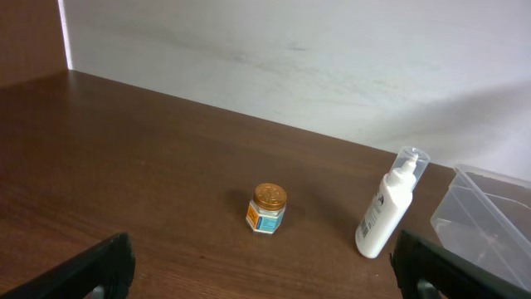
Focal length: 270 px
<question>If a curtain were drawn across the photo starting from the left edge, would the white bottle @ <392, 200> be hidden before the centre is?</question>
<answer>no</answer>
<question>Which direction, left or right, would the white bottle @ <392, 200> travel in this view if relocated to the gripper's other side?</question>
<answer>left</answer>
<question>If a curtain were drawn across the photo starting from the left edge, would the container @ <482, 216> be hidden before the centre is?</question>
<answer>no</answer>
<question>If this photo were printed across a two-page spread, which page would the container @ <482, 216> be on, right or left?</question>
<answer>right</answer>
